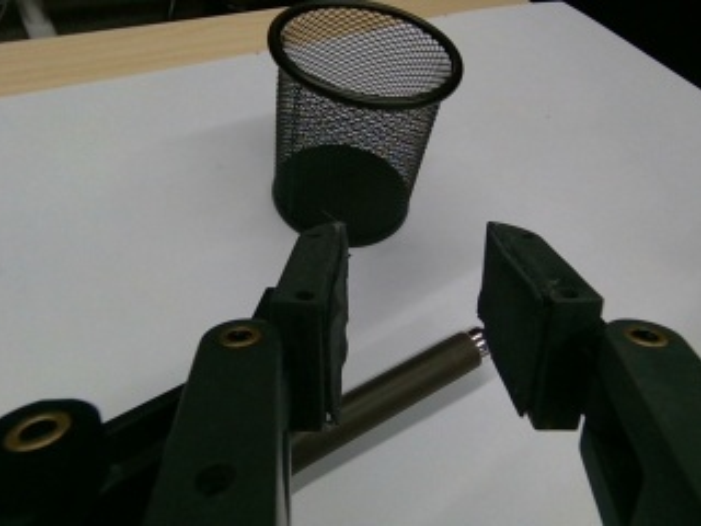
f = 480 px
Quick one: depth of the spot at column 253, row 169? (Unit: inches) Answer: About 11.9 in.
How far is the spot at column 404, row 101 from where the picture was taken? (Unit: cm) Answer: About 19.8 cm.
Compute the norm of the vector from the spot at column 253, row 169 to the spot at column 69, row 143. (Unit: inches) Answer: About 4.2 in.
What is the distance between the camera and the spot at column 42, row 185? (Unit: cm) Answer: About 27.1 cm.
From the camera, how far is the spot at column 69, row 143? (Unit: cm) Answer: About 29.3 cm.
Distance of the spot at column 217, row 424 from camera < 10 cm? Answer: Yes.
